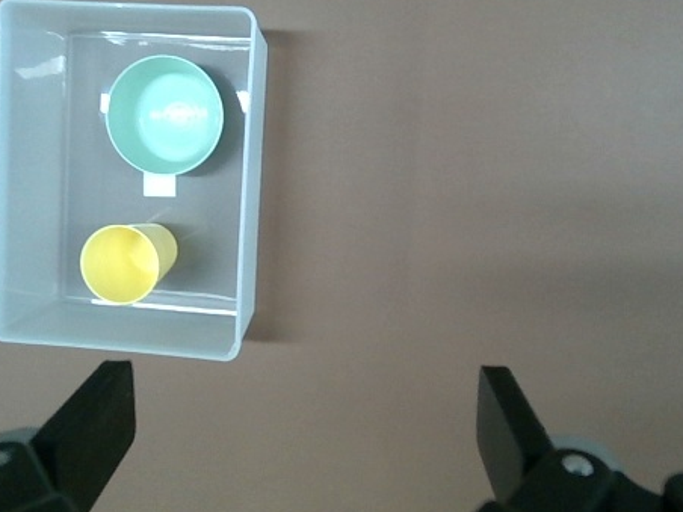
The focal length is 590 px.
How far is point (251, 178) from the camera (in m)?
0.563
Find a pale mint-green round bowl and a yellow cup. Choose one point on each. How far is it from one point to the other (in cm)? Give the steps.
Pale mint-green round bowl: at (163, 118), depth ≈ 62.7 cm
Yellow cup: at (126, 260), depth ≈ 58.7 cm
Offset in the image plane ≈ 14.9 cm
Depth offset = 62.7 − 58.7 = 4.0 cm
Total distance = √(offset in the image plane² + depth offset²) = √(14.9² + 4.0²) = 15.4 cm
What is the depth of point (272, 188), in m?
0.625
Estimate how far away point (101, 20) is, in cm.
58.0
